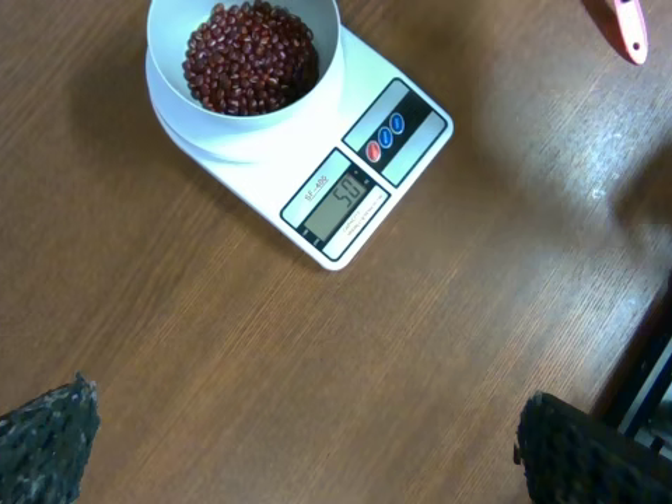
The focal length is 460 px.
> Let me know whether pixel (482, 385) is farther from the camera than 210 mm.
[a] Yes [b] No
a
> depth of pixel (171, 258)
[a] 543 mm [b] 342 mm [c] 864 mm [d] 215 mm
b
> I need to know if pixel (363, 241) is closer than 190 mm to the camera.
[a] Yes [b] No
b
